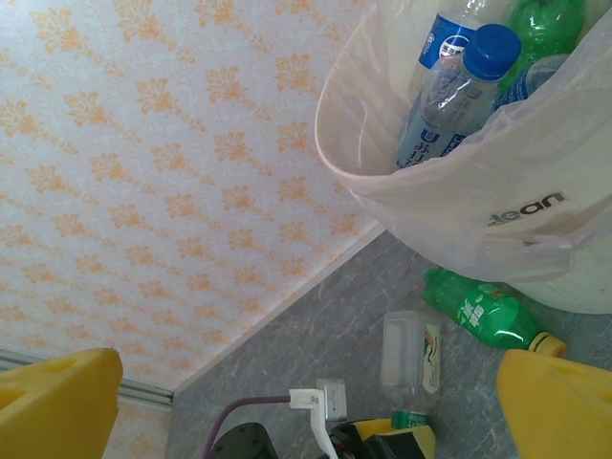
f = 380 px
Is it true that the blue-capped bottle at <453, 107> is anywhere but the right half of the image?
=> no
Which of the blue-capped bottle at <453, 107> or the green bottle at <491, 315> leaves more empty space between itself and the top of the image?
=> the green bottle
To push the green bottle at <491, 315> aside, should the gripper travel along the right or left part of the frame?
=> right
From the camera's view, which way, right or left, would the gripper need to slide to meet the blue-capped bottle at <453, 107>?
=> right
